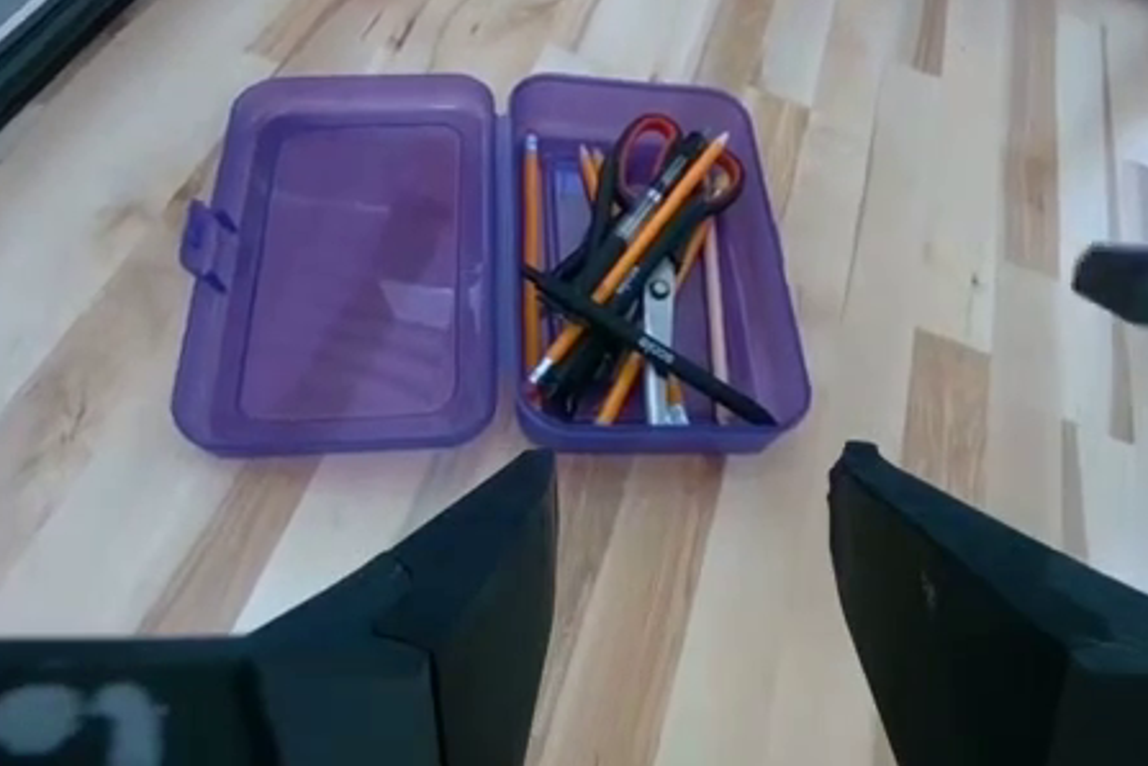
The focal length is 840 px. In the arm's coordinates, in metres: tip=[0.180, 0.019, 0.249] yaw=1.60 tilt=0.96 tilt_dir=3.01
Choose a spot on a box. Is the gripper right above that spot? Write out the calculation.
Box: pixel (353, 240)
Where the gripper would land: (511, 759)
Offset right in the picture: about -0.099 m
Offset up in the picture: about 0.237 m
Picture right, in the arm's axes = (cos(yaw), sin(yaw)) = (cos(1.60), sin(1.60)) = (-0.029, 1.000)
Picture up, in the arm's axes = (-sin(yaw), cos(yaw)) = (-1.000, -0.029)
Move = offset right * picture right + offset up * picture up = -0.099 * (-0.029, 1.000) + 0.237 * (-1.000, -0.029) = (-0.234, -0.106) m
Goal = tip + move = (0.180, 0.019) + (-0.234, -0.106) = (-0.054, -0.087) m
Length of the move = sqrt((-0.234)^2 + (-0.106)^2) = 0.257 m
Lined up (within 0.02 m)? 0.257 >= 0.02, so no
